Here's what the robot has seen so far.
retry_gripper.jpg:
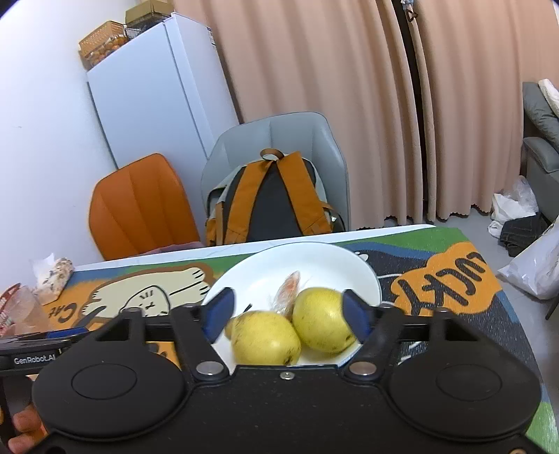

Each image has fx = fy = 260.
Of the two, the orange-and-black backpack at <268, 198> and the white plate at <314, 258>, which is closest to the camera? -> white plate
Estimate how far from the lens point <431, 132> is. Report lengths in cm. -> 120.2
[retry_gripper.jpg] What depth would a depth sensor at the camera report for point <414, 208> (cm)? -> 148.1
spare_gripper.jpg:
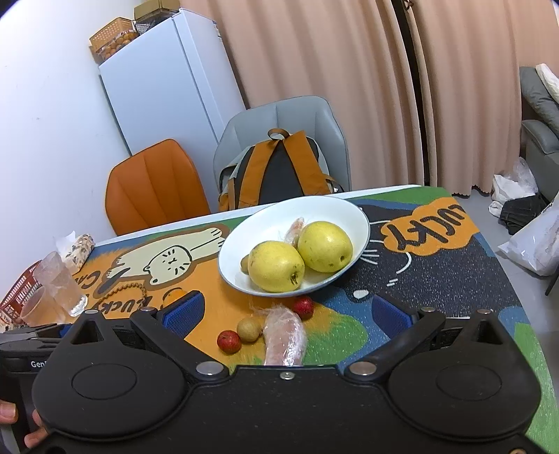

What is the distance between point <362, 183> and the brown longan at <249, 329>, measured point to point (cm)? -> 144.2
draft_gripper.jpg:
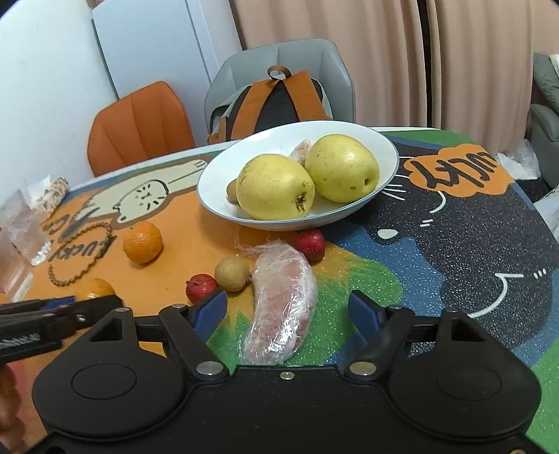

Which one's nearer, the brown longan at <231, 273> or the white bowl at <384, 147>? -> brown longan
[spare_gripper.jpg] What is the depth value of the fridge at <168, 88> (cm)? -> 92.8
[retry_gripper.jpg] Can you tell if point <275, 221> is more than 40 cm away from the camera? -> Yes.
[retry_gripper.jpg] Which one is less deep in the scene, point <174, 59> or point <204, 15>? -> point <174, 59>
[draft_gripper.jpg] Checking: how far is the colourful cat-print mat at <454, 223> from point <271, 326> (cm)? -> 17.9
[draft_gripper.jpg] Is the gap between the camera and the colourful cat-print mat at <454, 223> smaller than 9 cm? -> No.
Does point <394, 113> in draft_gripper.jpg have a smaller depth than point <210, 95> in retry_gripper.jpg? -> No.
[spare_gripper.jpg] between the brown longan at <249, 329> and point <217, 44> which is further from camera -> point <217, 44>
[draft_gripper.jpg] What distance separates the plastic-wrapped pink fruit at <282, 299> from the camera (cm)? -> 15.5
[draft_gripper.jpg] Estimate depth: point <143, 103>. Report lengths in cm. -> 86.5
